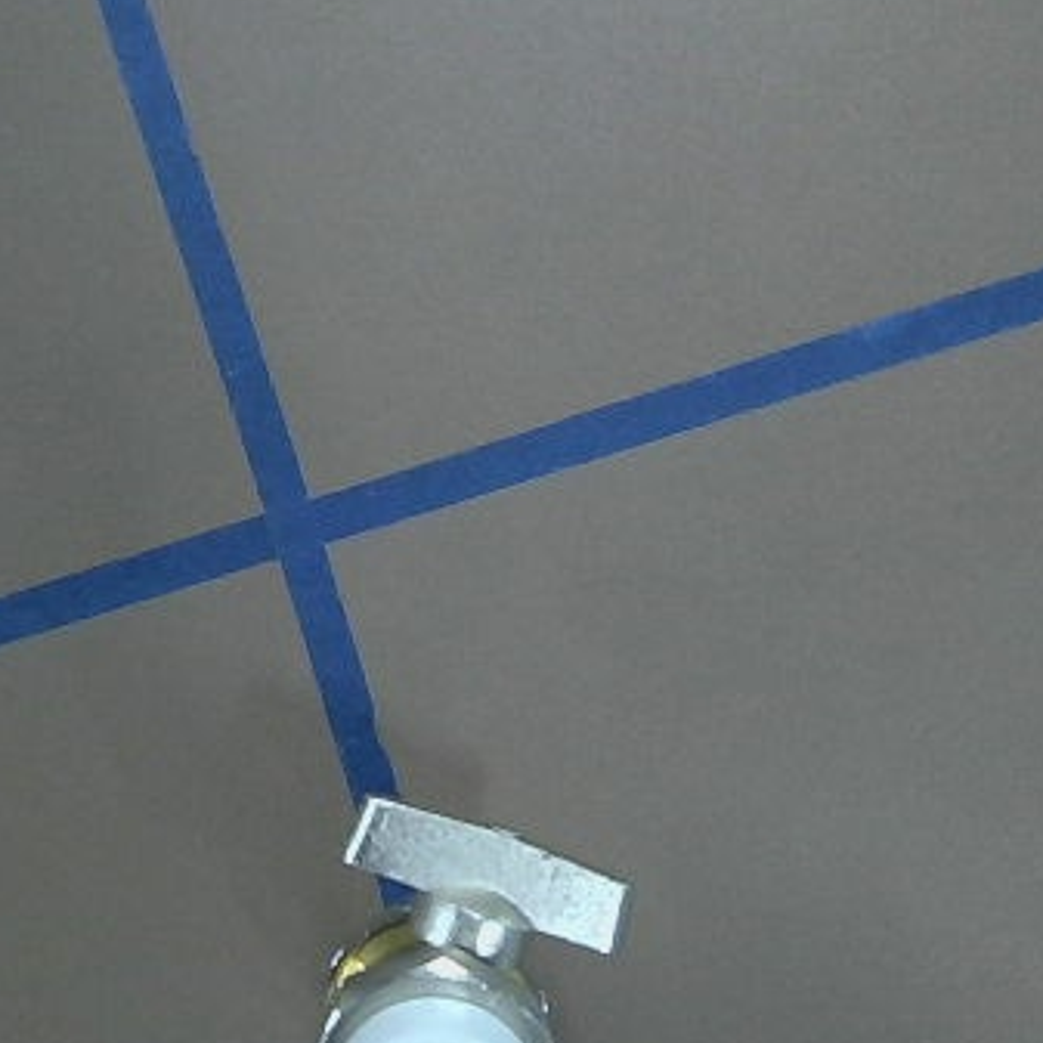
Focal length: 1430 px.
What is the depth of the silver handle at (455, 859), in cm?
24.7
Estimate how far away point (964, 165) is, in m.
0.294
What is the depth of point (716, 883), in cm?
29.5
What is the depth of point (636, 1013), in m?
0.296
